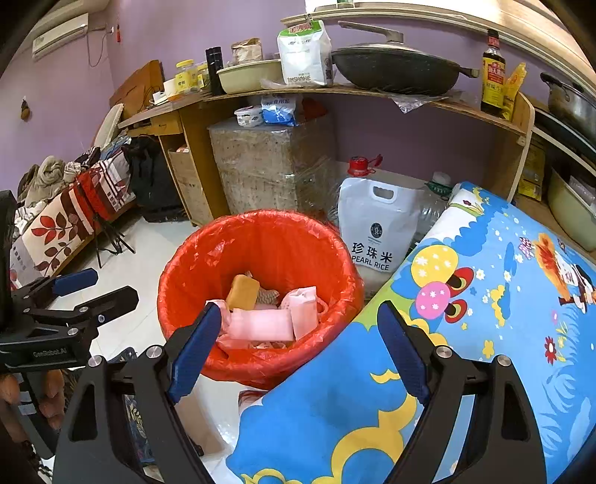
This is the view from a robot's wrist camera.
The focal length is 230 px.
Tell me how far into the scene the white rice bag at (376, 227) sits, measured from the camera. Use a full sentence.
From the lens, the white rice bag at (376, 227) is about 67.0 centimetres away.
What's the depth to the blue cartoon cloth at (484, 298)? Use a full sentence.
Along the camera's viewing axis, the blue cartoon cloth at (484, 298) is 20.8 centimetres out.
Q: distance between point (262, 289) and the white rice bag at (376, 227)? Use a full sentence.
Taking depth into account, point (262, 289) and the white rice bag at (376, 227) are 40.2 centimetres apart.
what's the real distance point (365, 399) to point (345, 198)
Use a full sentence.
Point (365, 399) and point (345, 198) sit about 60.1 centimetres from each other.
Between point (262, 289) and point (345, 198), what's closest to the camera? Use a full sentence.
From the camera's viewpoint, the closer of point (262, 289) and point (345, 198) is point (262, 289).
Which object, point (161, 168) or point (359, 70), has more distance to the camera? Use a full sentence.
Of point (161, 168) and point (359, 70), the more distant from the viewpoint is point (161, 168).
